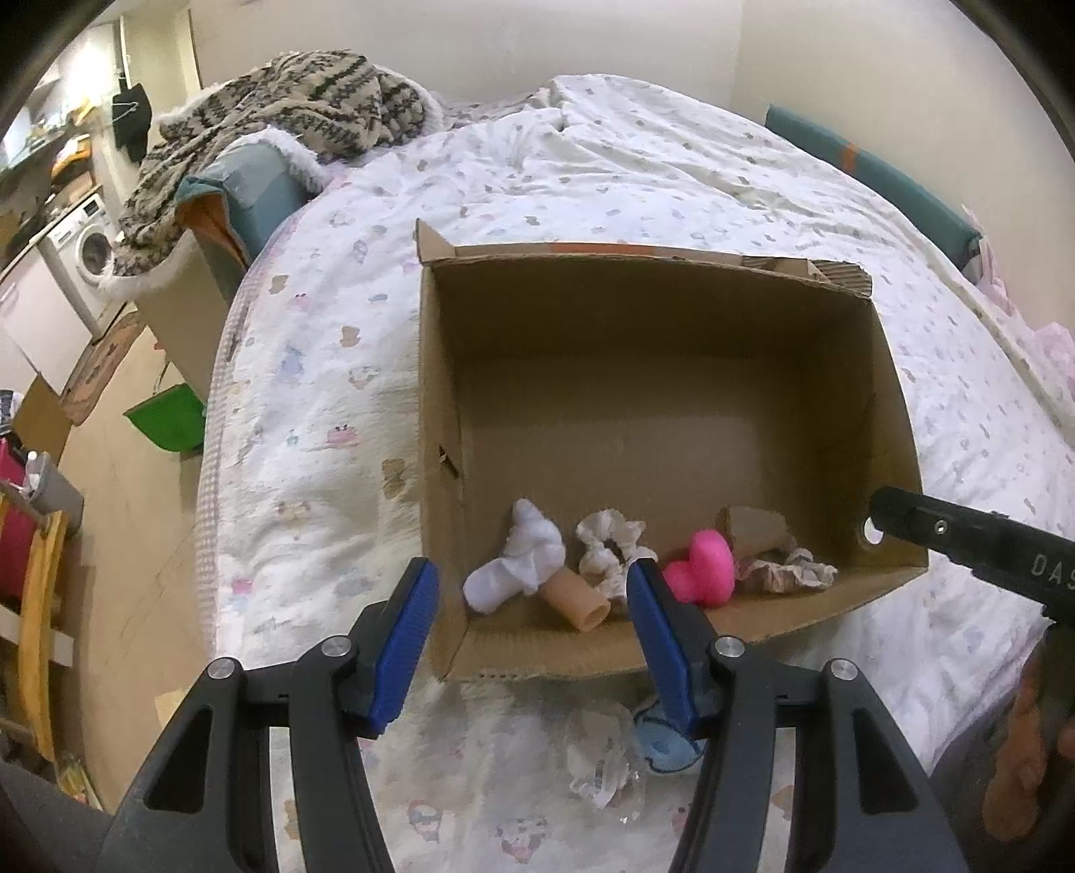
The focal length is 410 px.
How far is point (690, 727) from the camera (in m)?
0.061
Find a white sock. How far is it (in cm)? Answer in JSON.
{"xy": [521, 565], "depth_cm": 21.6}
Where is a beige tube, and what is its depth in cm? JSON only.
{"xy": [577, 604], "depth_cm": 20.9}
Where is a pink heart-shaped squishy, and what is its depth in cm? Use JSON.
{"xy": [703, 567], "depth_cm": 21.5}
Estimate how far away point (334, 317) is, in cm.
34.8
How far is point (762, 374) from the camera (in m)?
0.286
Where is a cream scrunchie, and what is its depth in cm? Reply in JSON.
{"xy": [609, 546], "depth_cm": 23.9}
